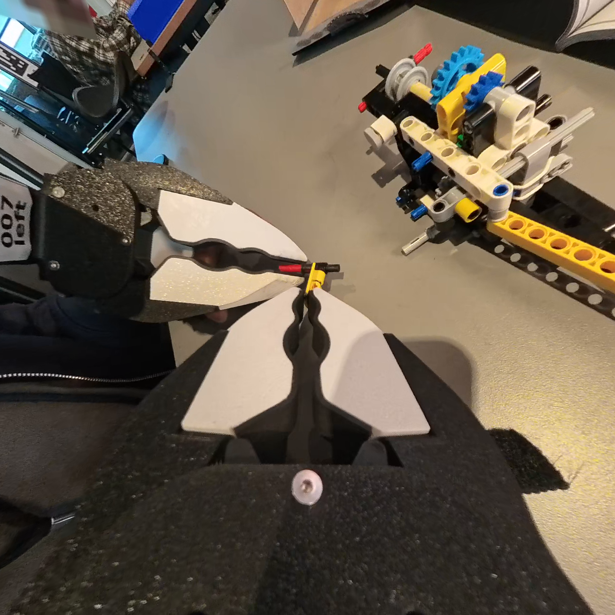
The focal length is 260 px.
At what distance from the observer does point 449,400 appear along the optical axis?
0.072 metres

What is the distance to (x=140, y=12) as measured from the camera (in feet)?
3.699

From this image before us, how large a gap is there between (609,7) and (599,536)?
0.232m

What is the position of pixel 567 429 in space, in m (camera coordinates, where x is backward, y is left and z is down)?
(-0.098, -0.099, 0.046)

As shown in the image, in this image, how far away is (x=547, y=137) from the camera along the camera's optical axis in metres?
0.096

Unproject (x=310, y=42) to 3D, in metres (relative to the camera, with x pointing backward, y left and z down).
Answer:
(-0.262, -0.003, -0.269)

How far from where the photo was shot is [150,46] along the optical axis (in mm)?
1253

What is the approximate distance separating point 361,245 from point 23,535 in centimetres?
27.1

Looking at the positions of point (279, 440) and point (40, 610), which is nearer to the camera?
point (40, 610)

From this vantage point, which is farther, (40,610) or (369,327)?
(369,327)

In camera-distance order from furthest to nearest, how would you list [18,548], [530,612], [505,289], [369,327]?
[18,548], [505,289], [369,327], [530,612]

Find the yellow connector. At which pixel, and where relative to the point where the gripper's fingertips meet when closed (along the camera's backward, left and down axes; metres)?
(314, 278), offset (-0.004, -0.005, -0.008)

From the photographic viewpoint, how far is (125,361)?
268 millimetres

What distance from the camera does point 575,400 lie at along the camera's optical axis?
0.324 feet

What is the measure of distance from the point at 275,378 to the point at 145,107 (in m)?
2.362

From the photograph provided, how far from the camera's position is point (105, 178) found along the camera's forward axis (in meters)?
0.142

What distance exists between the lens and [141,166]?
0.146 metres

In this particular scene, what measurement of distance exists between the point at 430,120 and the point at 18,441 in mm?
320
